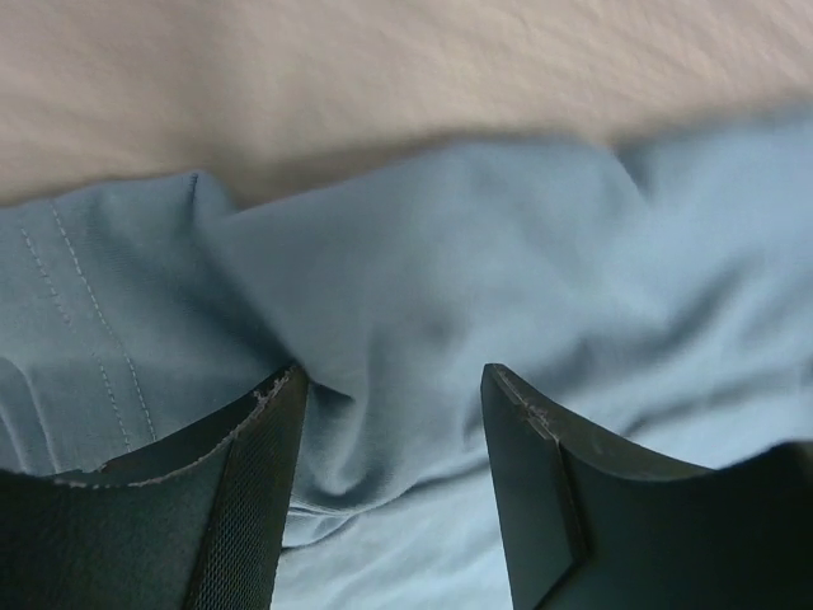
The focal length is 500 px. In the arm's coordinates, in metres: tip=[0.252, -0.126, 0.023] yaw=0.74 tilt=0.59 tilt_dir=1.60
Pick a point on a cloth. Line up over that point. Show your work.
Cloth: pixel (637, 278)
Going straight down, the gripper lands at: (379, 348)
Offset right in the picture ≈ 0.108 m
Offset up in the picture ≈ 0.007 m
Picture right, in the arm's axes = (cos(yaw), sin(yaw)) = (cos(0.74), sin(0.74)) = (0.738, 0.674)
Picture up, in the arm's axes = (-sin(yaw), cos(yaw)) = (-0.674, 0.738)
Move = offset right × picture right + offset up × picture up = 0.108 × (0.738, 0.674) + 0.007 × (-0.674, 0.738) = (0.075, 0.078) m
New position = tip + move = (0.252, -0.126) + (0.075, 0.078) = (0.327, -0.048) m
Length of the move = √(0.075² + 0.078²) = 0.108 m
Lined up before the move (within 0.02 m)? 0.108 ≥ 0.02, so no
